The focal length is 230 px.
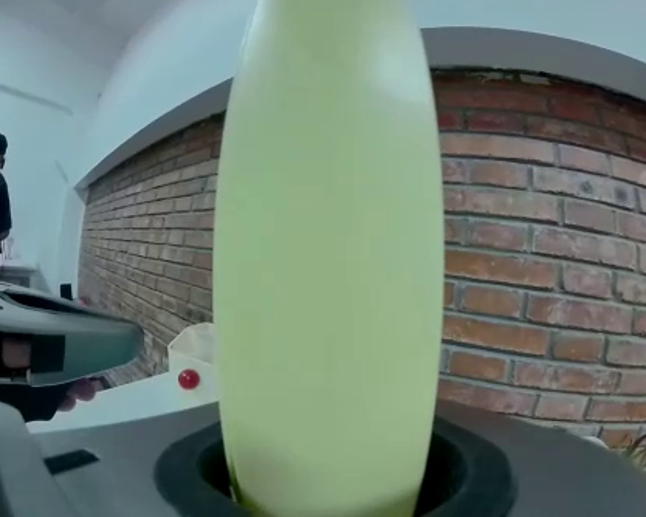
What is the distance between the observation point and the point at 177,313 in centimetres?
71.7

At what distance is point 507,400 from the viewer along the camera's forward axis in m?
0.303

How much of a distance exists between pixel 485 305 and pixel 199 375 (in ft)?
1.529

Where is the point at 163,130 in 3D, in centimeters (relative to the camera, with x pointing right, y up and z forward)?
(-60.8, 49.5, 76.3)

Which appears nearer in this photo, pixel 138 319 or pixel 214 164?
pixel 214 164

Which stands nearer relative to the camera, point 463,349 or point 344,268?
point 344,268

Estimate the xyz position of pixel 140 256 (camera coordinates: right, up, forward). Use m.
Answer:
(-0.789, 0.024, 0.887)

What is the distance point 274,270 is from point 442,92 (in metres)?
0.566

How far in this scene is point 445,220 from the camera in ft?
1.294

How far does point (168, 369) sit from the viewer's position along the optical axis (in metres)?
0.743

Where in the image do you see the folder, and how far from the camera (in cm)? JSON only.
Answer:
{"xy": [329, 246], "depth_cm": 5.4}

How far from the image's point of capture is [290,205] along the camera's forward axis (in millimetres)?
56

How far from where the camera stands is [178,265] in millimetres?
730

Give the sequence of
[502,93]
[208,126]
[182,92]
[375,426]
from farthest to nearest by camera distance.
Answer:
[208,126] > [182,92] > [502,93] > [375,426]

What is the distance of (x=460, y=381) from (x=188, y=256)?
80.5cm

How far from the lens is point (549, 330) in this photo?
289mm

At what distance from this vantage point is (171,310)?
737 mm

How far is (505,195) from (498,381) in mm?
333
